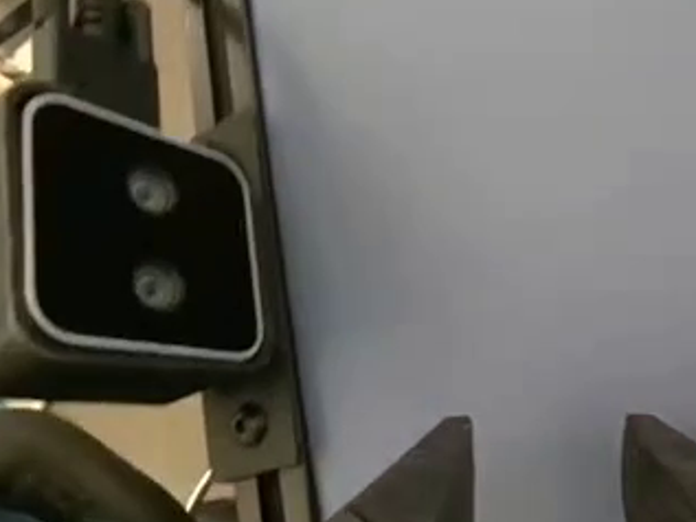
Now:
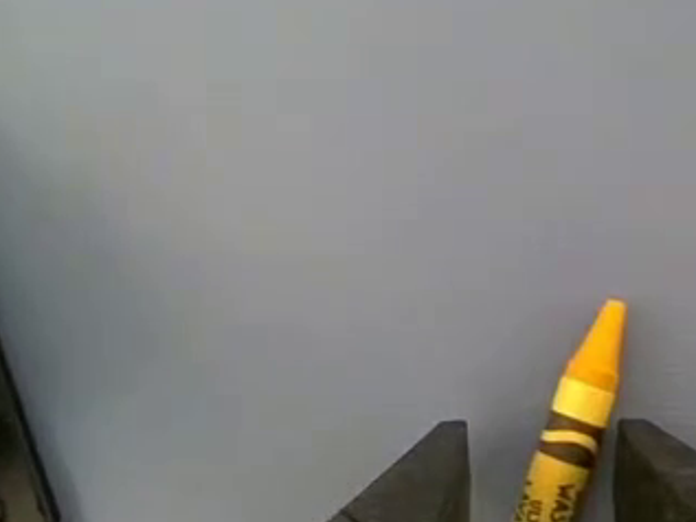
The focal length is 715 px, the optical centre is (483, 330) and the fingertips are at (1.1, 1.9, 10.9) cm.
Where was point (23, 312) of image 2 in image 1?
[305, 255]
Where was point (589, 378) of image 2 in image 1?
out of view
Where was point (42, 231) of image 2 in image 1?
[333, 185]
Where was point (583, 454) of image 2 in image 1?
out of view
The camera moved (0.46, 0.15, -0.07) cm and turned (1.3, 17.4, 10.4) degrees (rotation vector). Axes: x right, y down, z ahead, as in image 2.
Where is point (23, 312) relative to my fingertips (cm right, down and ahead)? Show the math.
In image 1: (305, 255)
Lens distortion: small, but there's too little parallax to triangulate reliably
Depth by eye ≈ 13.2 cm
Right of the camera = (x - centre x) × depth / focal length = (23 - 483) × 13.2 / 715 = -8.5 cm
Down from the camera = (y - centre y) × depth / focal length = (312 - 330) × 13.2 / 715 = -0.3 cm
Offset = (right, down, depth) - fingertips = (-8.5, -0.3, 13.2) - (1.1, 1.9, 10.9) = (-9.6, -2.2, 2.3) cm
If I closed now, would that point be between the fingertips? no
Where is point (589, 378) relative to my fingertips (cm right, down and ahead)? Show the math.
In image 1: out of view, so can't triangulate
Depth by eye ≈ 10.4 cm
Right of the camera = (x - centre x) × depth / focal length = (589 - 483) × 10.4 / 715 = 1.5 cm
Down from the camera = (y - centre y) × depth / focal length = (378 - 330) × 10.4 / 715 = 0.7 cm
Offset = (right, down, depth) - fingertips = (1.5, 0.7, 10.4) - (1.1, 1.9, 10.9) = (0.4, -1.2, -0.5) cm
If I closed now, would that point be between the fingertips? maybe
